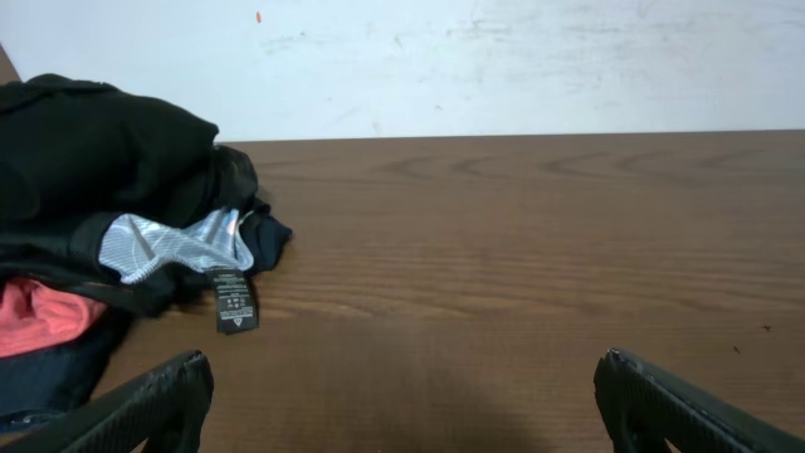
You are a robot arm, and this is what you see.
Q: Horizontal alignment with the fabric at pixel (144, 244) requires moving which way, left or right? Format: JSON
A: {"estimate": "left"}
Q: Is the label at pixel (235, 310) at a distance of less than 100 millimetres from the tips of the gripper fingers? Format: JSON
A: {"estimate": false}
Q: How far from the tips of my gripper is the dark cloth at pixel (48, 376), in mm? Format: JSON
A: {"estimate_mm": 275}
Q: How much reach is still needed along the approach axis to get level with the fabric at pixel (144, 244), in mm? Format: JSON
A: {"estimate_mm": 174}
